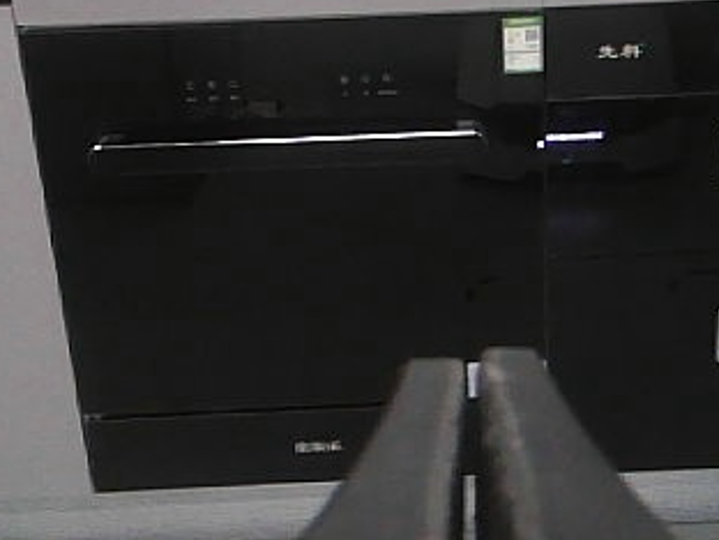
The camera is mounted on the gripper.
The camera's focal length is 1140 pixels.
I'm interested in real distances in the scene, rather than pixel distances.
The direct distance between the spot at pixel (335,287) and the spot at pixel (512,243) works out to 0.22 meters.
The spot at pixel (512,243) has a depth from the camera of 1.38 meters.
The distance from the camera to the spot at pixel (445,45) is 1.28 meters.
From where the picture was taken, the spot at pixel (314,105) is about 1.32 meters away.
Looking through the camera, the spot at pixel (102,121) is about 1.34 meters away.
